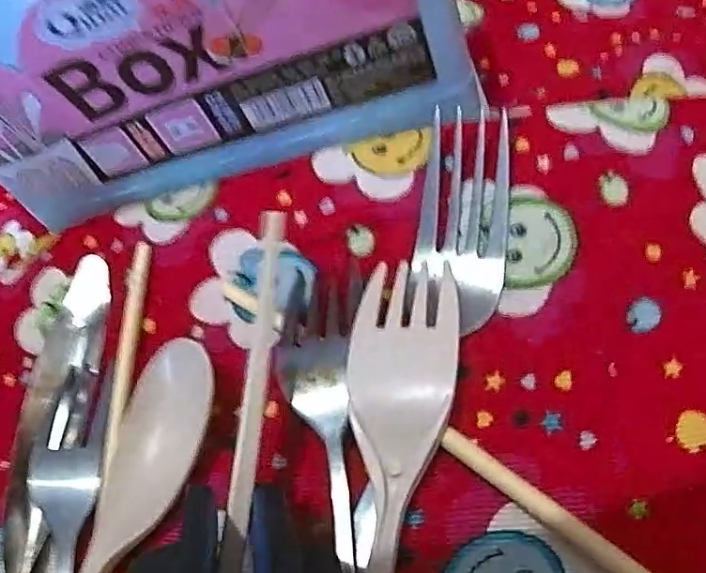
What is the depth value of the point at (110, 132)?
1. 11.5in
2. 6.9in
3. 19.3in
2
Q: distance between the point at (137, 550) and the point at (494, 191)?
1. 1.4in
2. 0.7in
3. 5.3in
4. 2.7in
3
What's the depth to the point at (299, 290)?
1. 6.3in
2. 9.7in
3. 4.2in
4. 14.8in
1
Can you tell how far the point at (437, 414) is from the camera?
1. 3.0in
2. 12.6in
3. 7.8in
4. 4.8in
4
